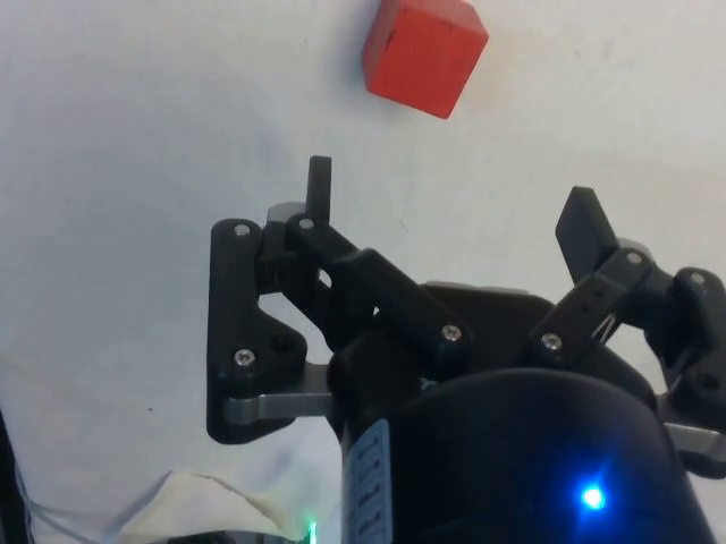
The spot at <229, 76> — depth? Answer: 16 in.
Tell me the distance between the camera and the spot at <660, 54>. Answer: 16 in.
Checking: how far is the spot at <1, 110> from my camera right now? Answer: 17 in.
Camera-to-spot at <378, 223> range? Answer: 19 in.
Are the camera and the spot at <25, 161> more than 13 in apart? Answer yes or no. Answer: Yes.
